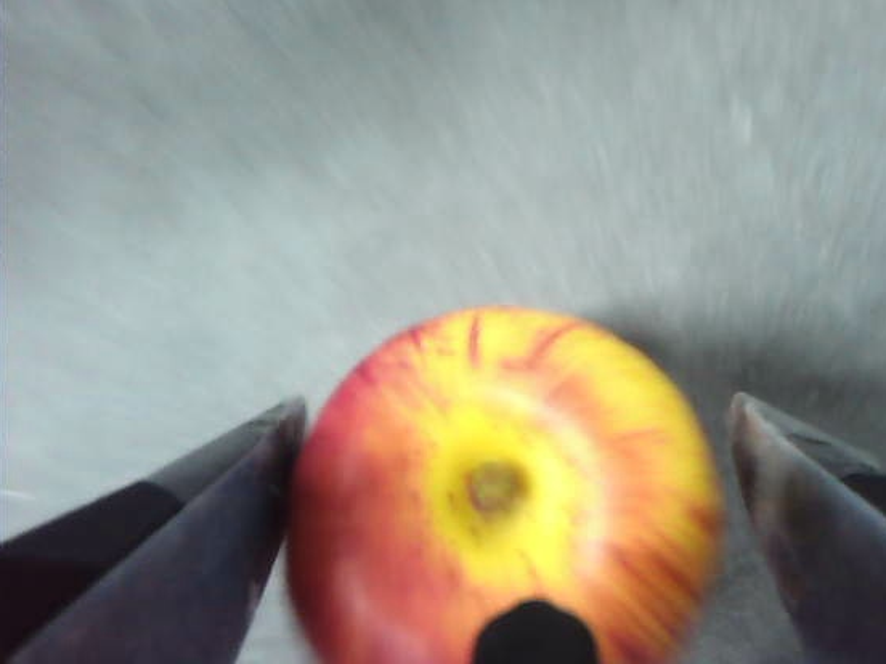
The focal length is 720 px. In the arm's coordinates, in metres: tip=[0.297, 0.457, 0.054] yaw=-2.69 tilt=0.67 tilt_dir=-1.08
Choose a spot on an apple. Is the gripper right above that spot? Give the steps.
Apple: at (503, 510)
Spot straight below the gripper: (522, 416)
Offset right in the picture ≈ -0.001 m
Offset up in the picture ≈ -0.016 m
Picture right, in the arm's axes = (cos(yaw), sin(yaw)) = (cos(-2.69), sin(-2.69)) = (-0.900, -0.436)
Picture up, in the arm's axes = (-sin(yaw), cos(yaw)) = (0.436, -0.900)
Move = offset right * picture right + offset up * picture up = -0.001 * (-0.900, -0.436) + (-0.016) * (0.436, -0.900) = (-0.006, 0.015) m
Goal = tip + move = (0.297, 0.457) + (-0.006, 0.015) = (0.291, 0.472) m
Distance to move = sqrt((-0.006)^2 + 0.015^2) = 0.016 m
Lined up (within 0.02 m)? 0.016 < 0.02, so yes
